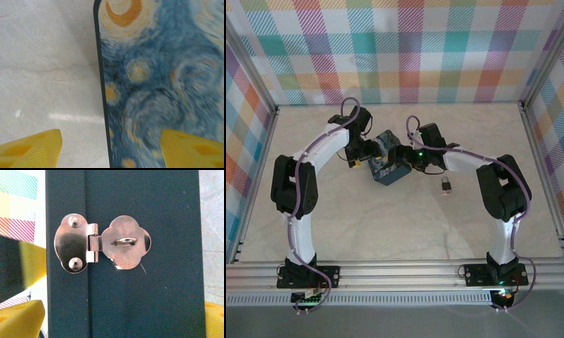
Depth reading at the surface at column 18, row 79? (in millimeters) Approximately 144 mm.
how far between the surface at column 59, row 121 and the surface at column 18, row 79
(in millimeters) My estimate is 67 mm.
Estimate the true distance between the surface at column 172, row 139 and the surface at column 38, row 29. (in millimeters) Around 146 mm.
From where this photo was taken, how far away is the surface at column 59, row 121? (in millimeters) Depth: 171 mm.
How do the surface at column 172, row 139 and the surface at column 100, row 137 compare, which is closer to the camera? Closer: the surface at column 172, row 139
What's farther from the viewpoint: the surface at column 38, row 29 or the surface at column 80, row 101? The surface at column 80, row 101 is the farther one.
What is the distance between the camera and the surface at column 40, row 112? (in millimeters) I'd estimate 162 mm.
